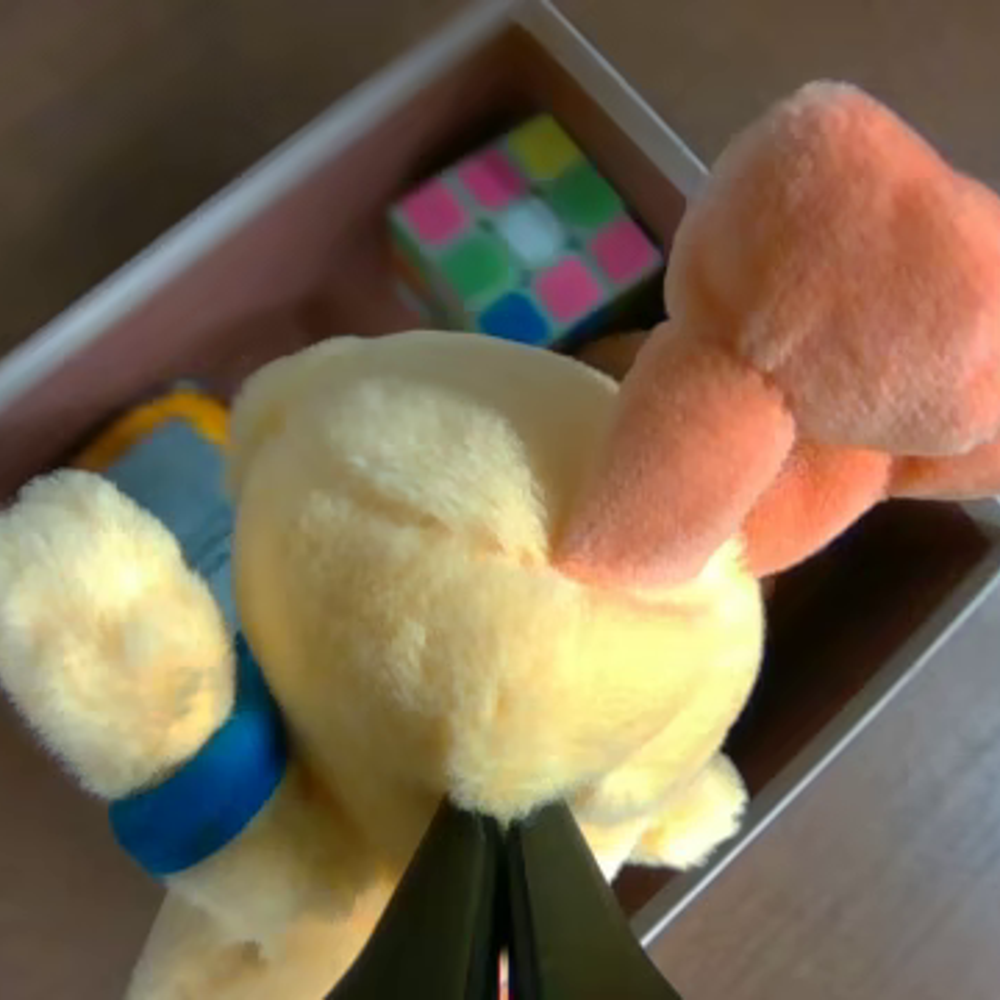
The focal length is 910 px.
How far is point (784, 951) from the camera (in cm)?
29.1
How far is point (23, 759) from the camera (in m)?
0.278
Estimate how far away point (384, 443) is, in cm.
10.0
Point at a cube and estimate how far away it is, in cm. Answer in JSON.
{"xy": [523, 245], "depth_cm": 25.3}
